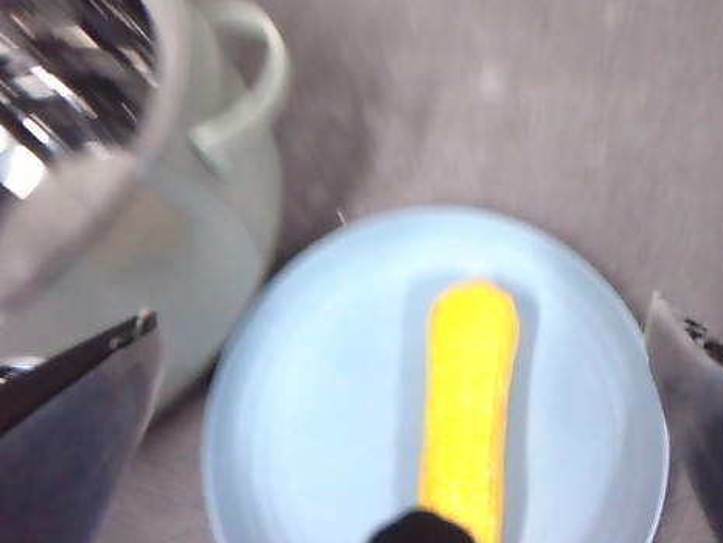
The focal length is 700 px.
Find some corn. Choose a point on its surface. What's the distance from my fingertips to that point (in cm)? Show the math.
Where the fingertips would meet: pixel (409, 330), depth ≈ 13.4 cm
Corn: pixel (468, 402), depth ≈ 28.8 cm
Forward = object depth − fingertip depth = 28.8 − 13.4 = 15.4 cm
Right of the fingertips ≈ 2.4 cm
Down from the fingertips ≈ 5.9 cm
Straight-line distance = √(forward² + right² + down²) = √(15.4² + 2.4² + 5.9²) = 16.7 cm
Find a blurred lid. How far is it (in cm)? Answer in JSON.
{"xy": [27, 58], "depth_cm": 37.1}
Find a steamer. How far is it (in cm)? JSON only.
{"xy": [213, 229], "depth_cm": 29.8}
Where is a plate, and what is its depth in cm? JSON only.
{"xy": [307, 448], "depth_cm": 32.5}
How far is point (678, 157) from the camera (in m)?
0.378
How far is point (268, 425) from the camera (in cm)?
33.2
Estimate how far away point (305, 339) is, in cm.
35.0
